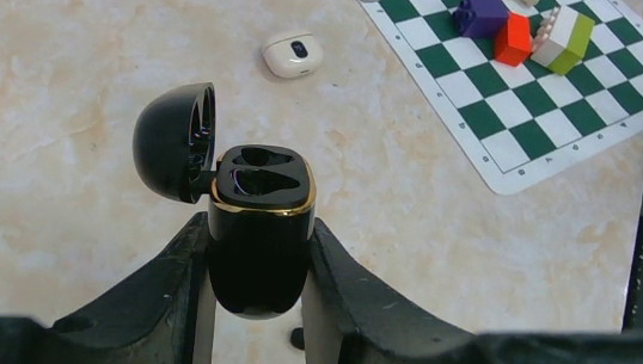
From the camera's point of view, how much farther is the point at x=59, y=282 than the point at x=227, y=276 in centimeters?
~23.4 centimeters

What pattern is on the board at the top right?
It has a checkered pattern of green and white squares.

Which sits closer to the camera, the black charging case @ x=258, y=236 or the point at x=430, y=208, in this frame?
the black charging case @ x=258, y=236

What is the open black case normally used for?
Storing and charging earbuds

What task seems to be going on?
The gripper seems to be picking up or moving an open black case.

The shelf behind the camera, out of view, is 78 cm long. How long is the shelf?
The shelf is 78 cm long.

